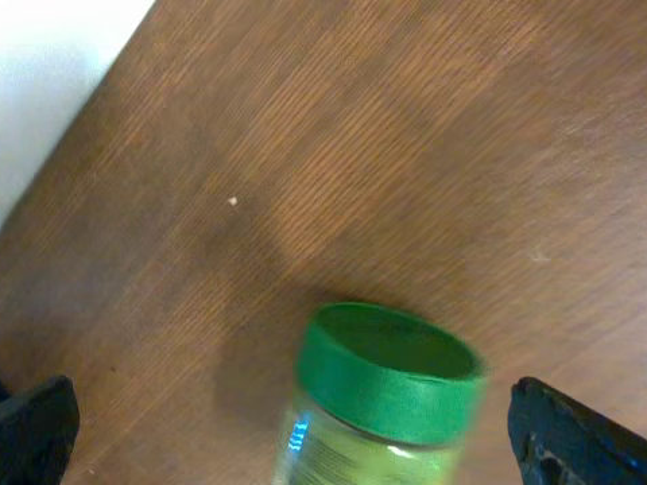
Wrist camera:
What is the distance between the spot at 14,147 and the jar at 391,371, measured point to point?
A. 22 centimeters
B. 47 centimeters
Answer:
A
Give the depth of the spot at 613,441 relative to the camera.
A. 3 centimeters
B. 7 centimeters
C. 2 centimeters
Answer:
B
The jar at 391,371: more than 10 centimeters from the lens or not?
A. No
B. Yes
Answer:
B
Depth reading at the spot at 526,286?
A. 19 centimeters
B. 12 centimeters
Answer:
A
The spot at 613,441 to the spot at 635,196, how far?
A. 7 centimeters
B. 4 centimeters
C. 14 centimeters
Answer:
C
Which is farther away in this picture, the spot at 526,155 or the spot at 263,210?
A. the spot at 263,210
B. the spot at 526,155
Answer:
A
How far off is the spot at 526,286 from the spot at 526,155?
A. 11 centimeters
B. 5 centimeters
Answer:
B
